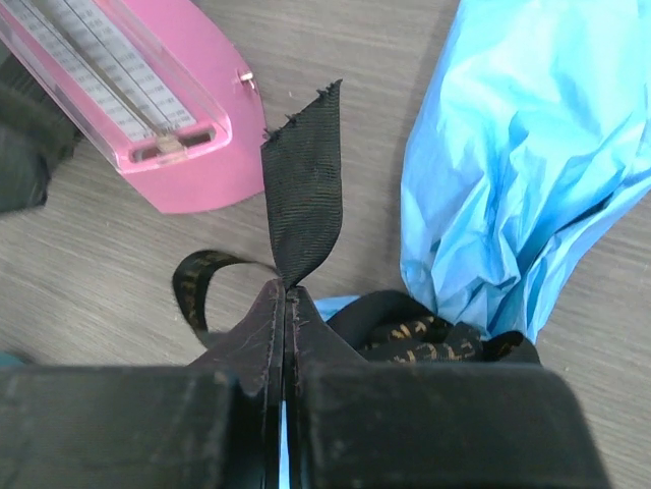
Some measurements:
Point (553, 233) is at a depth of 20.5 centimeters.
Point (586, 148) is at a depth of 20.4 centimeters.
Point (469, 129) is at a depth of 22.5 centimeters.
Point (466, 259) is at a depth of 20.9 centimeters.
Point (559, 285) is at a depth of 20.7 centimeters.
